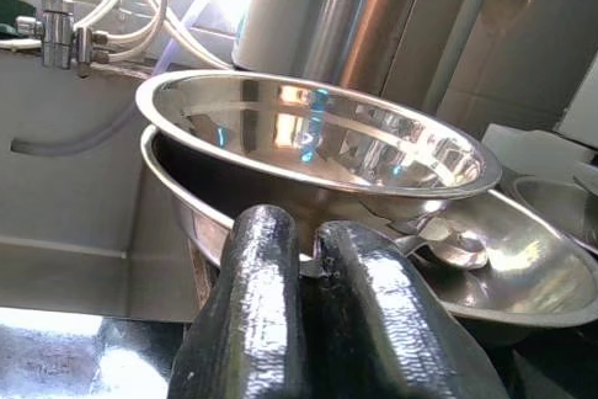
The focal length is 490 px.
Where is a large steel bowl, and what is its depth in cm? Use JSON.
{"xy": [324, 138], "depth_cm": 24.6}
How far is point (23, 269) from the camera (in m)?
0.535
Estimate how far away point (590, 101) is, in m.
0.496
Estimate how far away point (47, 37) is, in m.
0.378
